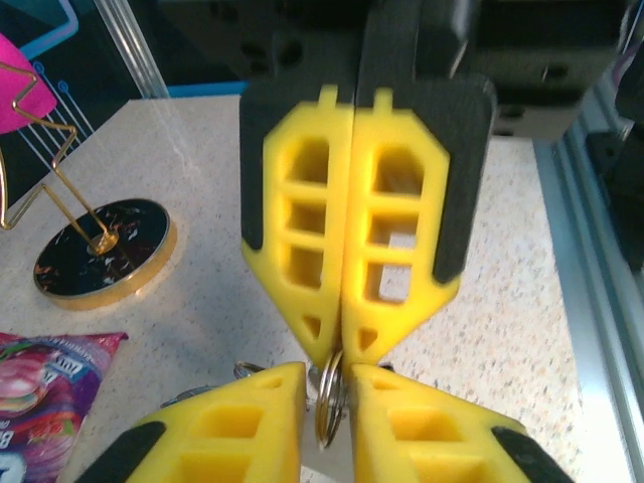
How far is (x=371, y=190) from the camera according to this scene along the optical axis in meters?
0.08

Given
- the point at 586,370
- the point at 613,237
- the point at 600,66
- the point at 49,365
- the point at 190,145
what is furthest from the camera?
the point at 190,145

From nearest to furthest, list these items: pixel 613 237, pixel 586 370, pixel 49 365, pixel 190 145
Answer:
pixel 586 370 → pixel 49 365 → pixel 613 237 → pixel 190 145

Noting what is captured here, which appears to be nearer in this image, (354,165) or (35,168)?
(354,165)

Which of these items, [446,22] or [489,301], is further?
[489,301]

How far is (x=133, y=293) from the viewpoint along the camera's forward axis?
1.330 feet

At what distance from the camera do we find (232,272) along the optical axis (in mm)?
403

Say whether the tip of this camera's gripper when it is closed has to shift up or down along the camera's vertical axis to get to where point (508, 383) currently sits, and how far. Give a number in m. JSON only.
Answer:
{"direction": "down", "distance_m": 0.069}

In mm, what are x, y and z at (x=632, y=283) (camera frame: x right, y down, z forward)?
(257, 35, 321)

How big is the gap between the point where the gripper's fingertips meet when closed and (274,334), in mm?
259

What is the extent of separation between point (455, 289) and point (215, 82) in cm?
81.0

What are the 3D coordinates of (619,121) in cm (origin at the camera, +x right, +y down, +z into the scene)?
(36.0, -14.5, 46.9)

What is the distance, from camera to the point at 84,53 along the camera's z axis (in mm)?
664

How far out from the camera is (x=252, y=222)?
3.58 inches

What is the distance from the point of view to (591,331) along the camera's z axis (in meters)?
0.30

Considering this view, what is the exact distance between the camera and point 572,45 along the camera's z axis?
0.09 m

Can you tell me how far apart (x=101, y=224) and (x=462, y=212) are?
18.17 inches

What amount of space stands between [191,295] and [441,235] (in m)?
0.35

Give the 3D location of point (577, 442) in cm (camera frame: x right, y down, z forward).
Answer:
(16.4, 12.9, 24.8)

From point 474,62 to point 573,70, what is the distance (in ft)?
0.07

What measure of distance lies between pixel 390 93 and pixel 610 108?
56.1 centimetres

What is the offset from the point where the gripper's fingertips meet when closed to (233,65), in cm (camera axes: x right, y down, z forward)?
(-2.6, -8.2, 1.4)

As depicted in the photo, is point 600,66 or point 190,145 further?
point 190,145

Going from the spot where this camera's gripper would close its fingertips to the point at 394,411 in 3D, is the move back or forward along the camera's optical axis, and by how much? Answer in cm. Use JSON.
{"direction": "back", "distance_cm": 2.2}

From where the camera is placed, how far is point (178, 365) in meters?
0.34

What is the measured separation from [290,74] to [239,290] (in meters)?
0.32

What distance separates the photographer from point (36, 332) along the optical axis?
391mm
